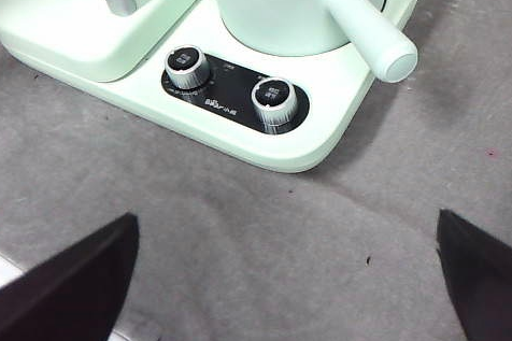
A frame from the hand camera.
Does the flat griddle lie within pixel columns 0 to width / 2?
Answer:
yes
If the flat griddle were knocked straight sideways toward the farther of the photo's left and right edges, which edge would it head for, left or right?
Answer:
right
